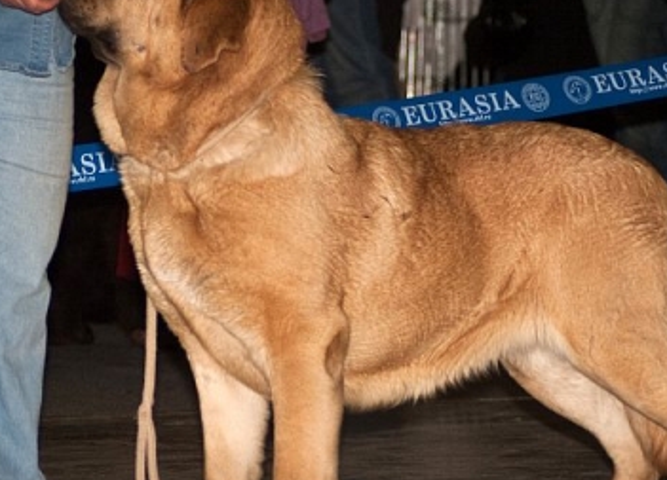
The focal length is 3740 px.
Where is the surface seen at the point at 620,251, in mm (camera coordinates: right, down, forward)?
(720, 29, 9398)

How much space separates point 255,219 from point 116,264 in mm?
7482

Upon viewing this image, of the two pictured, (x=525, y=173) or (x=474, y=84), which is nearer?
(x=525, y=173)

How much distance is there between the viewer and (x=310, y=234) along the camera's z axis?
29.3ft

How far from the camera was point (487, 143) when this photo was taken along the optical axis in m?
9.80

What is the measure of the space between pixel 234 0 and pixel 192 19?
125 mm

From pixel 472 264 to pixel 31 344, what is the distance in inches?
45.2

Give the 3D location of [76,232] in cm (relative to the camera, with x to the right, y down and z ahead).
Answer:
(-111, -3, 1614)

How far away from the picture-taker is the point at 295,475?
878cm

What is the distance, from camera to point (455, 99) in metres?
15.8

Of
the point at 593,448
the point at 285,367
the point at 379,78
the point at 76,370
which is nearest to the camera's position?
the point at 285,367

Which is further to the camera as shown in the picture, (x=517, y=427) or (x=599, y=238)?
(x=517, y=427)

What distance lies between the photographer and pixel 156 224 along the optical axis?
900 centimetres

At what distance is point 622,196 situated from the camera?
9.52 meters

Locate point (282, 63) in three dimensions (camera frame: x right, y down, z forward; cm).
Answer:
(-12, -43, 909)

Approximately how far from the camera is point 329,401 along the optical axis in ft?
28.9

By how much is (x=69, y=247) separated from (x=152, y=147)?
7.22 meters

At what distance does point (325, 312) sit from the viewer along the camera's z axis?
888 cm

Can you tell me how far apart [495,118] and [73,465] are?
14.3 feet

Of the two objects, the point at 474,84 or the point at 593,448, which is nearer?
the point at 593,448

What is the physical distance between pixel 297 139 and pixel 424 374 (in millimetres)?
957

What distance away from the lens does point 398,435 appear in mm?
13049

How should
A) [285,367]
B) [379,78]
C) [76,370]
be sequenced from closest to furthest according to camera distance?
[285,367]
[76,370]
[379,78]
